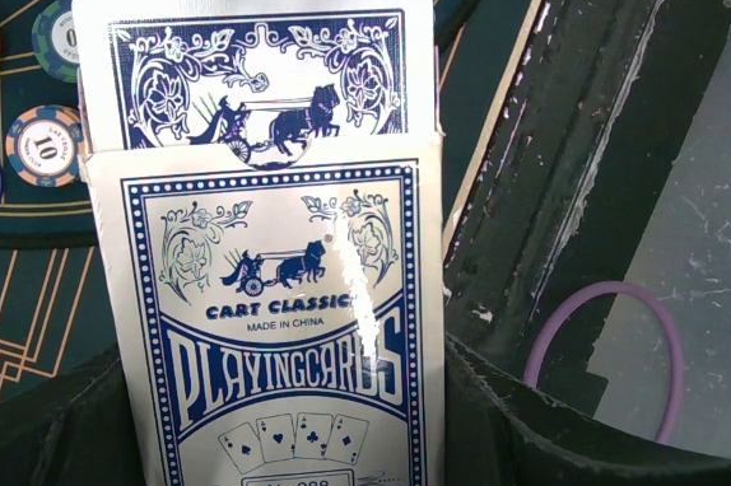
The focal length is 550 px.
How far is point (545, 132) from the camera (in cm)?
32.4
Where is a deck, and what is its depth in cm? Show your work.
Location: (259, 61)
Opposite edges: (77, 79), (434, 68)
Apparent size = √((434 − 77)² + (79 − 68)²) = 357 px
True size ≈ 6.3 cm
Depth = focal length × true size / apparent size = 550 × 6.3 / 357 = 9.7 cm
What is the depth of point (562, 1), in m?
0.31
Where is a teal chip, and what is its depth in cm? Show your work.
Location: (55, 41)
Opposite edges: (49, 4), (58, 79)
Apparent size = √((58 − 49)² + (79 − 4)²) = 76 px
True size ≈ 3.7 cm
Depth = focal length × true size / apparent size = 550 × 3.7 / 76 = 26.8 cm
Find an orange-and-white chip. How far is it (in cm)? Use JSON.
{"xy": [43, 145], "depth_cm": 27.7}
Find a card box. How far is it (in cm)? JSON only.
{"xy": [287, 314], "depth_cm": 10.4}
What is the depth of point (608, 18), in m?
0.32
